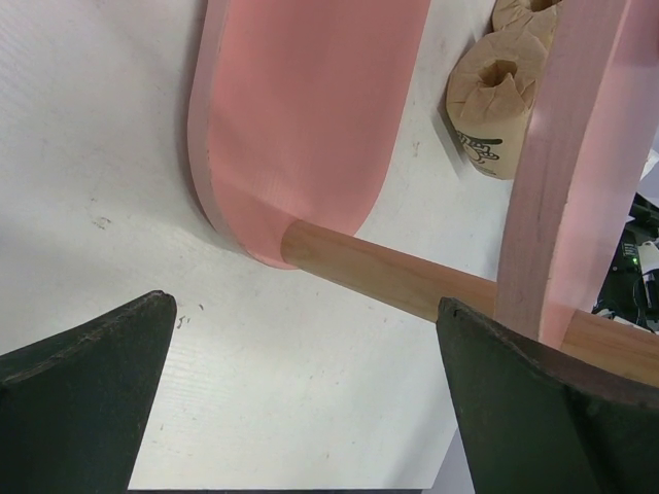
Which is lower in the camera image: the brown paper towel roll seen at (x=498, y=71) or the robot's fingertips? In the camera image, the robot's fingertips appear lower than the brown paper towel roll seen at (x=498, y=71).
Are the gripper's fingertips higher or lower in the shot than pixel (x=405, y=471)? The gripper's fingertips are higher in the shot.
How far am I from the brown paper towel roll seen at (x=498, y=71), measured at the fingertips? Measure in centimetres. About 38.8 cm from the brown paper towel roll seen at (x=498, y=71).
